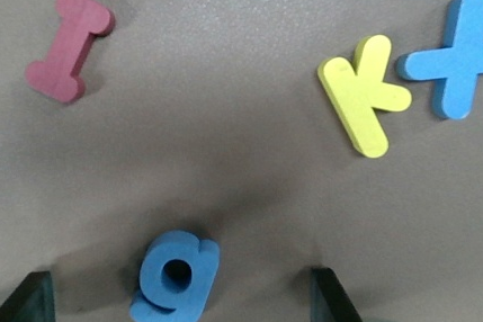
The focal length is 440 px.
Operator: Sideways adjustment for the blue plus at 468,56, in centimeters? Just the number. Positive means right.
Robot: +8.6
